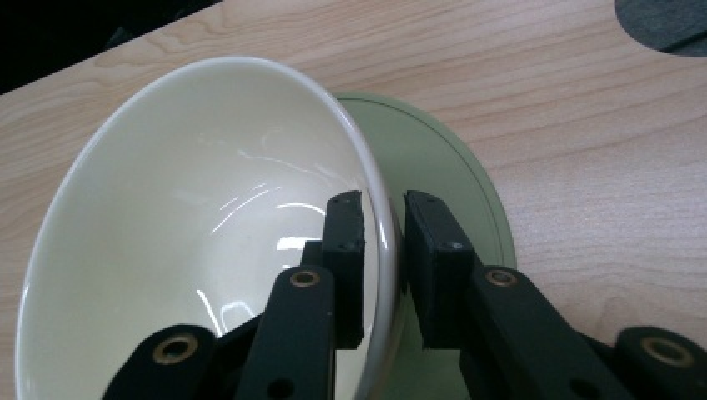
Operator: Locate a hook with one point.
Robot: Can't see any hook.
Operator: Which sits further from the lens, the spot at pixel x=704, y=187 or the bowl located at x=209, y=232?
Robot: The bowl located at x=209, y=232.
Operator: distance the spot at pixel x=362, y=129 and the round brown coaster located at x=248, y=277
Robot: Can't see any round brown coaster.
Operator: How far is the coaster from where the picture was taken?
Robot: 13.8 centimeters.
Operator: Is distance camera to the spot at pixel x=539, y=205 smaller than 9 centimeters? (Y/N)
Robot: N.
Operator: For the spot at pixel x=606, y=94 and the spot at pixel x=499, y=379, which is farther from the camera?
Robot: The spot at pixel x=606, y=94.
